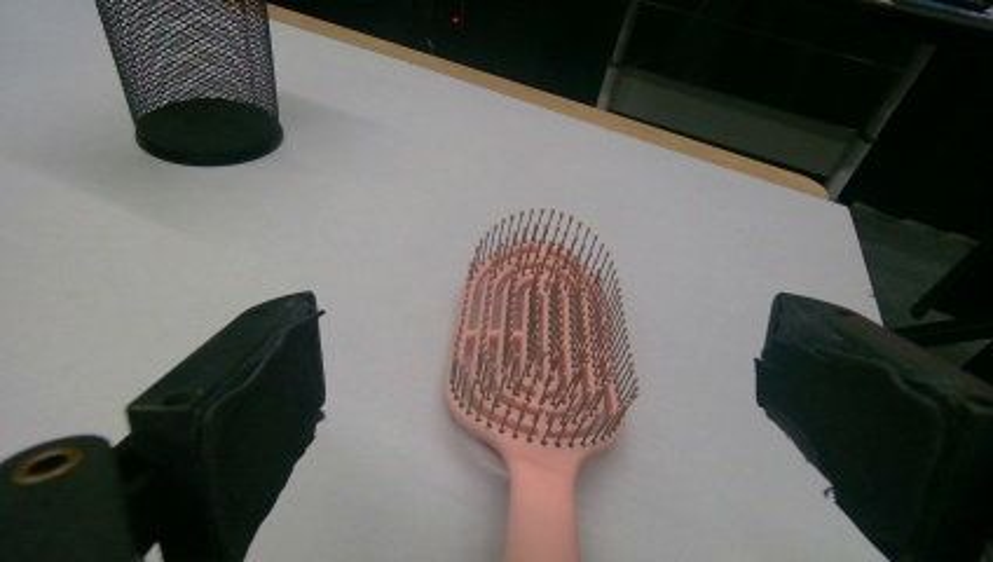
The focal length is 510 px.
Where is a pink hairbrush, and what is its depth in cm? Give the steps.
Location: (542, 380)
Edges: (454, 371), (628, 405)
Apparent size = √((628 - 454)² + (405 - 371)²) = 177 px
True size ≈ 7.0 cm
Distance = focal length × true size / apparent size = 510 × 7.0 / 177 = 20.2 cm
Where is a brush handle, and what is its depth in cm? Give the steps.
Location: (542, 523)
Edges: (509, 511), (574, 511)
Apparent size = 574 - 509 = 65 px
True size ≈ 1.9 cm
Distance = focal length × true size / apparent size = 510 × 1.9 / 65 = 14.9 cm
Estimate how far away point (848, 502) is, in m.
0.072
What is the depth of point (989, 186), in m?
1.763
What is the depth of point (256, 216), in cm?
26.8
